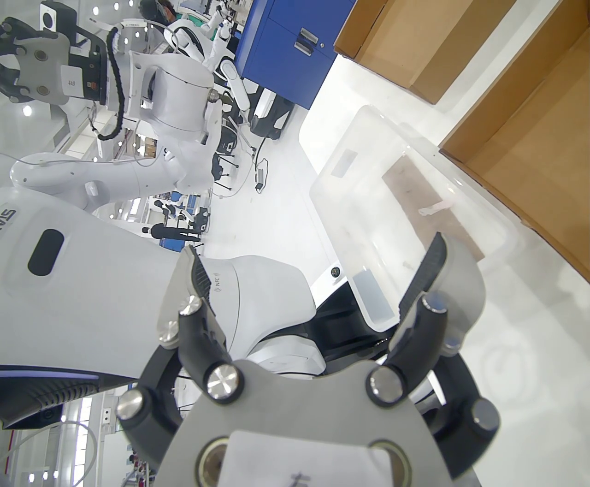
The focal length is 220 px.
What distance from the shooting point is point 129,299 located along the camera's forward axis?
0.963 feet

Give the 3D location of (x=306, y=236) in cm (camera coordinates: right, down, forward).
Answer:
(3.6, 3.0, 177.5)

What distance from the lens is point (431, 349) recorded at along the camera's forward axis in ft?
0.21

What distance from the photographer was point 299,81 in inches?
52.32

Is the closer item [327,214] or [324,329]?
[327,214]

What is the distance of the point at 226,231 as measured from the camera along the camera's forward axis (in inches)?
130.79

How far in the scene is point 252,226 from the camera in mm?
2665

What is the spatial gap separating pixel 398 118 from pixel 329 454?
483 mm

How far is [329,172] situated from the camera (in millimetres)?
436

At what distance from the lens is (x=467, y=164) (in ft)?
0.99

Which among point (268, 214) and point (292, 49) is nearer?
point (292, 49)

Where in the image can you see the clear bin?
(462,184)

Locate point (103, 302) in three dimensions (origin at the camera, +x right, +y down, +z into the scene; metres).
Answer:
(-0.261, 0.091, 0.266)

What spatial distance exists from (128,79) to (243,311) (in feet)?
1.25

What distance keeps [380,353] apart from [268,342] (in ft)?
1.72

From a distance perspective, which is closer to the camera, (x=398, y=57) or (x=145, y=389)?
(x=145, y=389)

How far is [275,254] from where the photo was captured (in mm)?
2124

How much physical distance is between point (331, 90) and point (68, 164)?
628mm
